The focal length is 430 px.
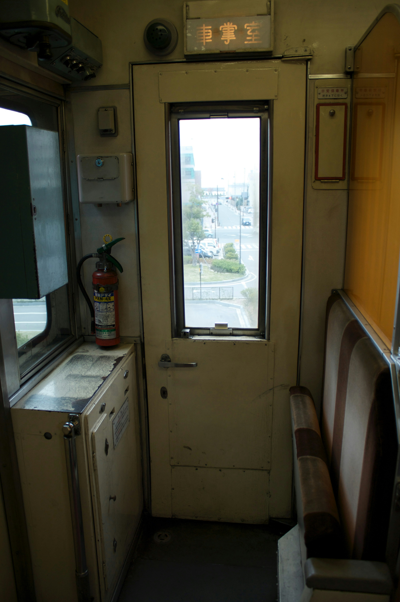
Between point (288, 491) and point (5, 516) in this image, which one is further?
point (288, 491)

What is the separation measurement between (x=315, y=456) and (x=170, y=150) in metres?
1.88

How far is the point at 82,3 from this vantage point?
2.49m

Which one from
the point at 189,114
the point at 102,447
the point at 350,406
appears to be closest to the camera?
the point at 350,406

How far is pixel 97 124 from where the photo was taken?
103 inches

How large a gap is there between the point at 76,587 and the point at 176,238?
1967 millimetres

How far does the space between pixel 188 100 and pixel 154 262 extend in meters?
0.96

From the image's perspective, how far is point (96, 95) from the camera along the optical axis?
8.47 ft

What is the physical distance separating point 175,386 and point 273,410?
2.15 feet

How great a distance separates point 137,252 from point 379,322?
153cm

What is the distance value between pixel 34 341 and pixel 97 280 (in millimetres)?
507

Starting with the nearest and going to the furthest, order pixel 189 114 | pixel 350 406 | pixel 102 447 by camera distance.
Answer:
1. pixel 350 406
2. pixel 102 447
3. pixel 189 114

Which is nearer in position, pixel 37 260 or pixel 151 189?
pixel 37 260

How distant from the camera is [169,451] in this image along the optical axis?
2943mm

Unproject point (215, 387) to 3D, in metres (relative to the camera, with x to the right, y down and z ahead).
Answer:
(0.10, 0.56, 2.81)

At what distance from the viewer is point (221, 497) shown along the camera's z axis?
2.97 metres

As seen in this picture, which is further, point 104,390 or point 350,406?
point 104,390

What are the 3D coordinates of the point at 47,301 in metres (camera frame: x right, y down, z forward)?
(-0.90, 0.01, 2.56)

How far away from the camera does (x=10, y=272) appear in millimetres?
1917

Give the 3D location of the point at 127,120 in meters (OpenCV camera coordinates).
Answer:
(-0.43, -1.07, 2.59)

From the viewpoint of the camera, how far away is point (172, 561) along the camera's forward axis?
269 centimetres

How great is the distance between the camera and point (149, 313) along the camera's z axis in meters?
2.79

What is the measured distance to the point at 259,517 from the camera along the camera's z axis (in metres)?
2.97
